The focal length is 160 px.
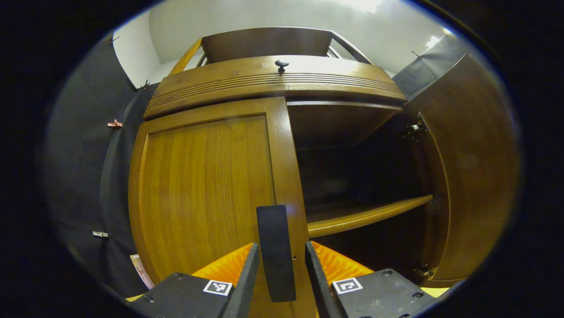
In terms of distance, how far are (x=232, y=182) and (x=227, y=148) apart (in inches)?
2.15

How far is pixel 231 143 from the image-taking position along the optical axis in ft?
0.690

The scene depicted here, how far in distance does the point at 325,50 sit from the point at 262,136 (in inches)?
29.13

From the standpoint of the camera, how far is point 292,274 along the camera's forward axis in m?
0.123

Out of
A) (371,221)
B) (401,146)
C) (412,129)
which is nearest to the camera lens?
(371,221)

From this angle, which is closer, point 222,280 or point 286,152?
point 222,280

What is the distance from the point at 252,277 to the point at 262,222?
0.215 ft

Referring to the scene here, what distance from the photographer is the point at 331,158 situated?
588 mm

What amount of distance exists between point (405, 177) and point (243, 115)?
371 millimetres

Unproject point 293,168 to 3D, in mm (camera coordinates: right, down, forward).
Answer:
(15, 14, 201)

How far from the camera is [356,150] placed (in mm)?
532

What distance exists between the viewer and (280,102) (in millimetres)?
233

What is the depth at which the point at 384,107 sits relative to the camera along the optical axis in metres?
0.263

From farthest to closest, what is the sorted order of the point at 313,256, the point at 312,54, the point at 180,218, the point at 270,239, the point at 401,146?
the point at 312,54, the point at 401,146, the point at 180,218, the point at 270,239, the point at 313,256

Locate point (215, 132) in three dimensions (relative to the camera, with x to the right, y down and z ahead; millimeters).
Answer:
(-96, -45, 214)

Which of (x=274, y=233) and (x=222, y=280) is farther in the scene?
(x=274, y=233)

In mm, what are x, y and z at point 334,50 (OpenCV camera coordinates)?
(244, -577, 553)

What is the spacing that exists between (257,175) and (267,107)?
11.8 cm

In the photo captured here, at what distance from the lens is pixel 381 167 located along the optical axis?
0.390 m

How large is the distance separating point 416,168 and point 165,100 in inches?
21.14

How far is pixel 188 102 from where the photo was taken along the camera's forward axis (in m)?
0.226

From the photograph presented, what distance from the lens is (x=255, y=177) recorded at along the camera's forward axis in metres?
0.197

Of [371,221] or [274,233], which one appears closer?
[274,233]
